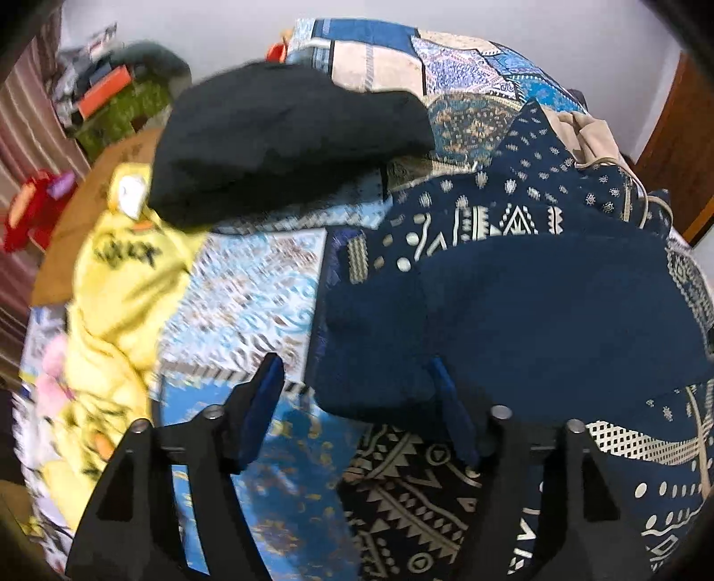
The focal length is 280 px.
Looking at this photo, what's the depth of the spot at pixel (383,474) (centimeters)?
around 10.3 centimeters
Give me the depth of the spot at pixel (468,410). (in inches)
around 3.0 inches
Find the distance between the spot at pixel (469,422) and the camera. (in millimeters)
around 71 millimeters
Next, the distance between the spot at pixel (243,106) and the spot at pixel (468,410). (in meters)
around 0.276 meters
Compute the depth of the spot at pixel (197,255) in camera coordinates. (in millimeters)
around 221 millimeters
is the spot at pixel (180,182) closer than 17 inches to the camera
yes
